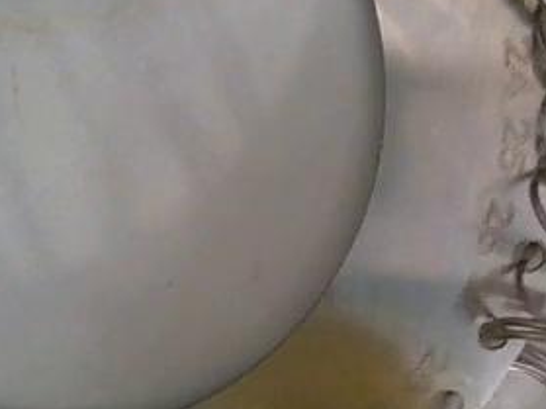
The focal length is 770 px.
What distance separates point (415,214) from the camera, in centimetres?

Its depth is about 10.1 centimetres.

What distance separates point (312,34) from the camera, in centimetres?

Its depth is about 9.9 centimetres.

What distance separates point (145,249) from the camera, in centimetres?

Its depth is about 10.2 centimetres.

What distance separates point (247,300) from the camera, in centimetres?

Its depth is about 10.2 centimetres.

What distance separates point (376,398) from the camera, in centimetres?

Its depth is about 10.2 centimetres.

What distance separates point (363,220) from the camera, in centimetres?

Its depth is about 10.1 centimetres.

